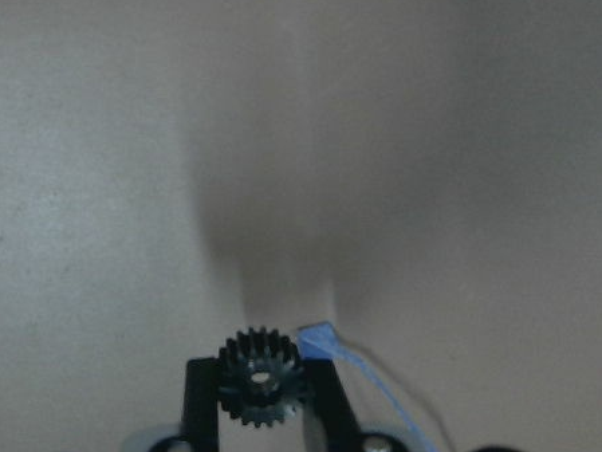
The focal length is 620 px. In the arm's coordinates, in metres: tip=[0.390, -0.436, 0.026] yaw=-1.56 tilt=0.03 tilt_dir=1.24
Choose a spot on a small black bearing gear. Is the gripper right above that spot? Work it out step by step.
Small black bearing gear: at (262, 378)
Spot straight below the gripper: (259, 398)
Gap right in the image ≈ 0.001 m
Gap up in the image ≈ 0.008 m
Image right, in the arm's axes = (cos(yaw), sin(yaw)) = (cos(-1.56), sin(-1.56)) = (0.011, -1.000)
Image up, in the arm's axes = (-sin(yaw), cos(yaw)) = (1.000, 0.011)
Move = gap right * image right + gap up * image up = 0.001 * (0.011, -1.000) + 0.008 * (1.000, 0.011) = (0.008, -0.001) m
Goal = tip + move = (0.390, -0.436) + (0.008, -0.001) = (0.398, -0.437) m
Distance to move = sqrt(0.008^2 + (-0.001)^2) = 0.008 m
Lined up (within 0.02 m)? 0.008 < 0.02, so yes
